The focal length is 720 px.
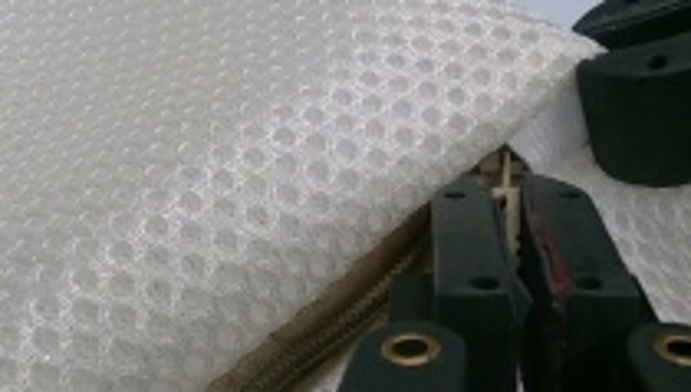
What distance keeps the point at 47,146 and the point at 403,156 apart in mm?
68

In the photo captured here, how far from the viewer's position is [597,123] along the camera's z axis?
10.1cm

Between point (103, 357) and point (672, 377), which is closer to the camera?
point (672, 377)

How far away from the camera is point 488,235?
0.267 ft

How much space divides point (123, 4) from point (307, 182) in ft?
0.266

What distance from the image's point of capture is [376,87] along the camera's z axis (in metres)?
0.100

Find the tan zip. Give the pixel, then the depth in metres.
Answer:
(301, 364), 0.098 metres

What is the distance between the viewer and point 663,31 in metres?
0.112

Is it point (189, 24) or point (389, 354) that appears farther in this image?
point (189, 24)

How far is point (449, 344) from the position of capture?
65 millimetres

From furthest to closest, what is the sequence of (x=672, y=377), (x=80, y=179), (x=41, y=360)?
(x=80, y=179) > (x=41, y=360) > (x=672, y=377)

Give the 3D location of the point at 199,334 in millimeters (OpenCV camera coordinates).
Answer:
(-18, 17, 91)

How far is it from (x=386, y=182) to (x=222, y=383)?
0.109ft

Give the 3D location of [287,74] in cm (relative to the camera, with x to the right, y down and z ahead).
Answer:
(-0.8, -1.8, 10.7)

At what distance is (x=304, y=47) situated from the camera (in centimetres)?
11.0

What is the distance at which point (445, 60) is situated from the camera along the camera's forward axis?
10.0 centimetres

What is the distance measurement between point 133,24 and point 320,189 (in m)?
0.072

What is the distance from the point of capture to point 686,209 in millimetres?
98
